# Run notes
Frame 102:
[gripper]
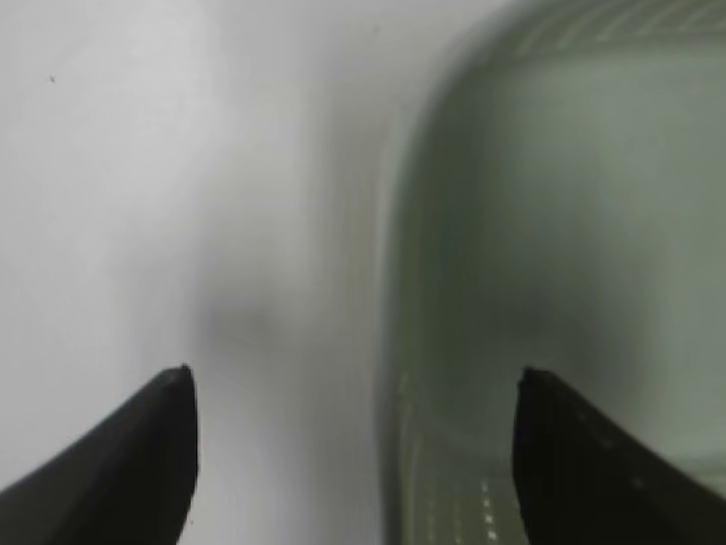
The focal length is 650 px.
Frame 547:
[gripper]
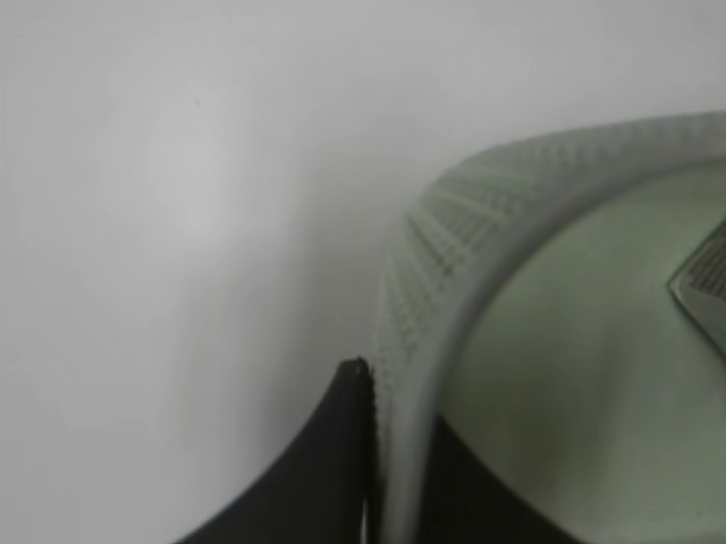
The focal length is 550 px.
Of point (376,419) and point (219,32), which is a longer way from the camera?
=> point (219,32)
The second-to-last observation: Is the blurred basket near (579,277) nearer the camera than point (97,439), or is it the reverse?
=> point (97,439)
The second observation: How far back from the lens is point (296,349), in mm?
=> 236
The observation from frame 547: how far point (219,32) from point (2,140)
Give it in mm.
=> 93
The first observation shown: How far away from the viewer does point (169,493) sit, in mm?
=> 103
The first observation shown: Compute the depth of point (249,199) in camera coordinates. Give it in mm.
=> 179
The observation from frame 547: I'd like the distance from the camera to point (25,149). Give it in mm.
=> 216
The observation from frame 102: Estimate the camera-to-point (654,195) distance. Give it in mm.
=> 177
